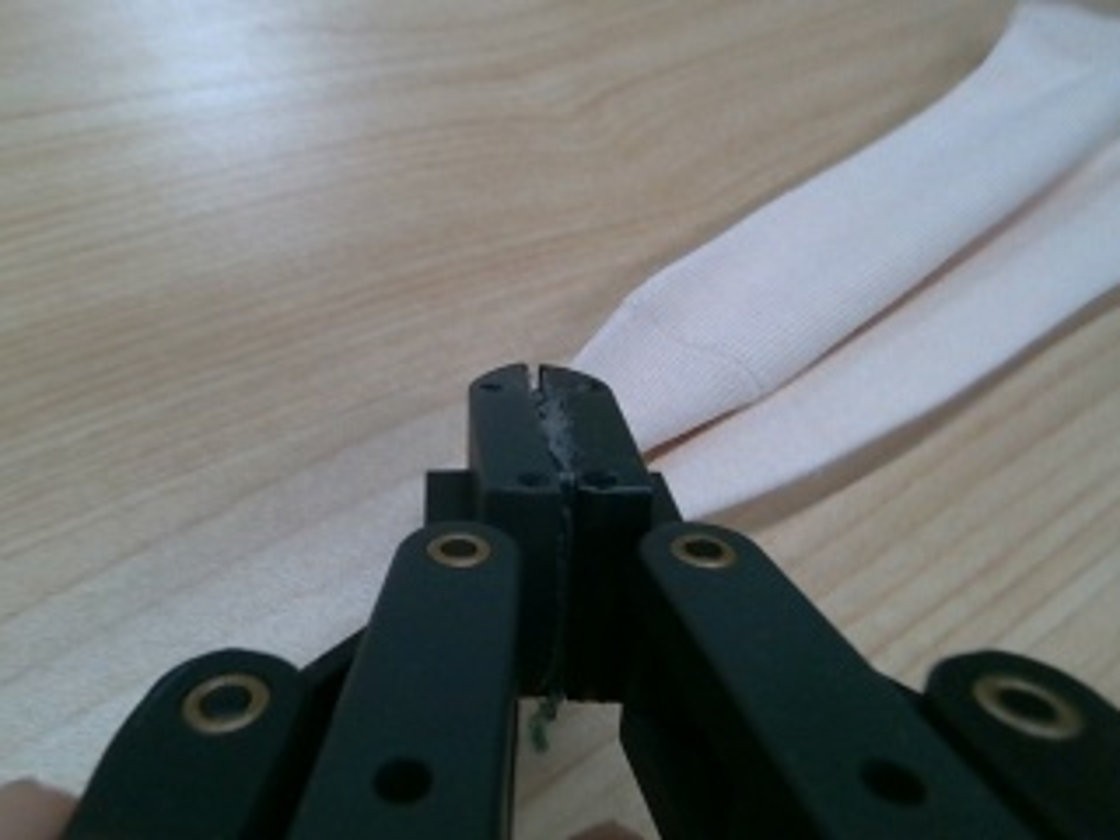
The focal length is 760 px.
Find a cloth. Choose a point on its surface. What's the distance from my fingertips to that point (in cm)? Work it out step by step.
Where the fingertips would meet: at (527, 463), depth ≈ 11.2 cm
Cloth: at (838, 316), depth ≈ 14.1 cm
Forward = object depth − fingertip depth = 14.1 − 11.2 = 2.9 cm
Right of the fingertips ≈ 6.1 cm
Down from the fingertips ≈ -2.6 cm
Distance = √(forward² + right² + down²) = √(2.9² + 6.1² + (-2.6)²) = 7.2 cm
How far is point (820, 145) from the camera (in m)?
0.17
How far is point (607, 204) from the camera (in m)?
0.15
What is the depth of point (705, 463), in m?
0.11
